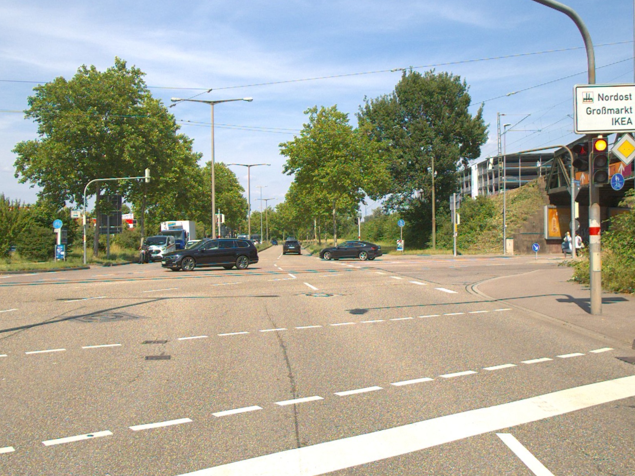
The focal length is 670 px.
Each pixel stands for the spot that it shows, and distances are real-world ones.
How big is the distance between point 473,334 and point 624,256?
389 inches

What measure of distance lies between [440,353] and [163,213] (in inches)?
2727

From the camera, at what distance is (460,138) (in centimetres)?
6924

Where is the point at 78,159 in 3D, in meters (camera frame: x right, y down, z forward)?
(-16.39, -5.14, 45.31)

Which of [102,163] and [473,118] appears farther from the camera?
[473,118]

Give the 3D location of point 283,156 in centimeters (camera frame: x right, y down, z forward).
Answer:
(-311, -719, 6137)

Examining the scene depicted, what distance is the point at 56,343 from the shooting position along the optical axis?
925 cm

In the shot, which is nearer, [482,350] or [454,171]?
[482,350]

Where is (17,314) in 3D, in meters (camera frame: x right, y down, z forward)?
(-5.80, 1.41, 12.76)

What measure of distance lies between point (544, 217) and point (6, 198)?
44.7 metres

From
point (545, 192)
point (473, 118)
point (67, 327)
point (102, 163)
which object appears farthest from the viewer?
point (473, 118)

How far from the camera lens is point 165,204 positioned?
73717 mm

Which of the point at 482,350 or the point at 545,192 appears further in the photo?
the point at 545,192

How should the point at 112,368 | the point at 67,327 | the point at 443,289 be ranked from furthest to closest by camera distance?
the point at 443,289 > the point at 67,327 > the point at 112,368

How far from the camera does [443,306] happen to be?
46.2ft

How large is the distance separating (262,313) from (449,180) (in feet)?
185

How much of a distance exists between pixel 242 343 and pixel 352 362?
78.2 inches

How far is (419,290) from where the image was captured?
1813 cm

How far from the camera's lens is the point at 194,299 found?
15.6 m

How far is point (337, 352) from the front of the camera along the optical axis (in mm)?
8502

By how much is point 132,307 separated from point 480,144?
193ft

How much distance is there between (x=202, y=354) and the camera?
27.5 ft

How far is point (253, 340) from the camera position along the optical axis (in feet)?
31.1
